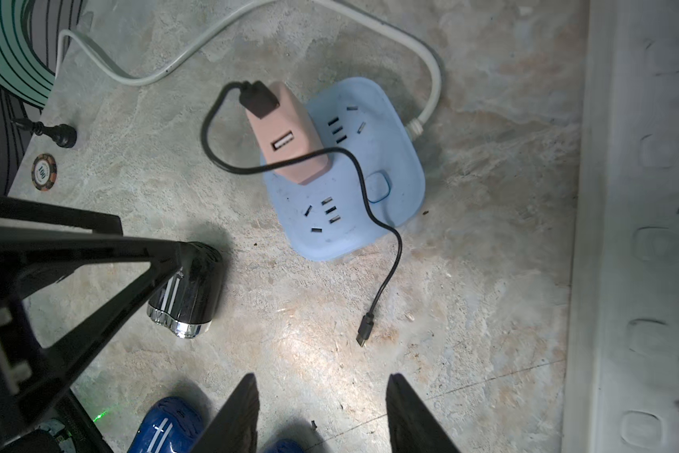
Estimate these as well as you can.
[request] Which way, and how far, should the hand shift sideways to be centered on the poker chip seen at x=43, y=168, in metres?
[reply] 0.330 to the left
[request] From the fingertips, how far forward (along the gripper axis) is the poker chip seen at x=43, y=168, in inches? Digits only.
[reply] 10.1
